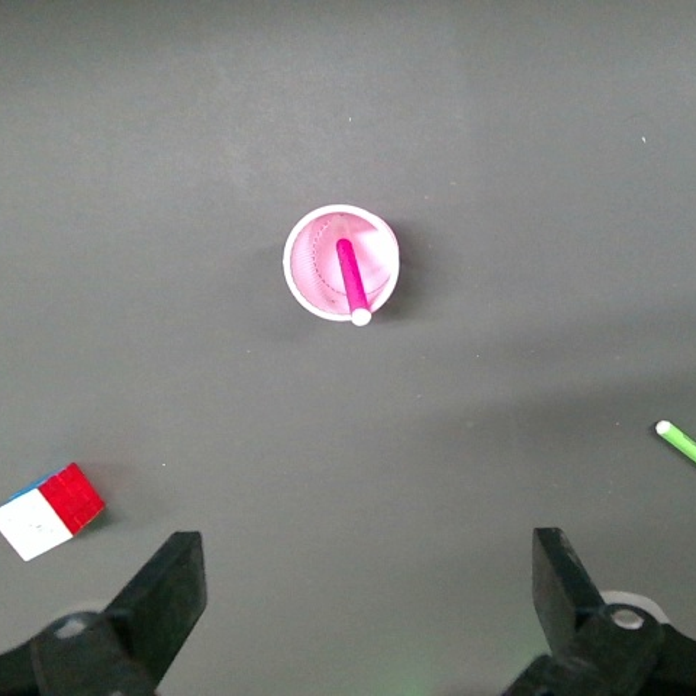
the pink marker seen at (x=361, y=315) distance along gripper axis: 272 millimeters
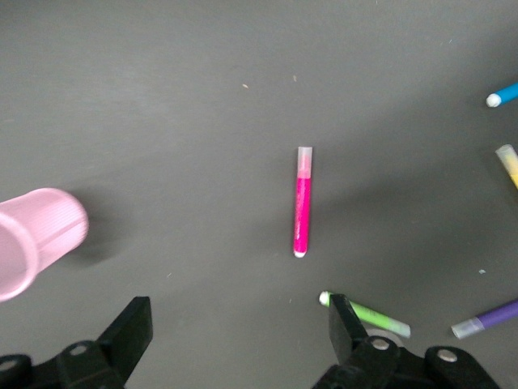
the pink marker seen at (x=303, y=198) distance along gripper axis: 209 millimeters
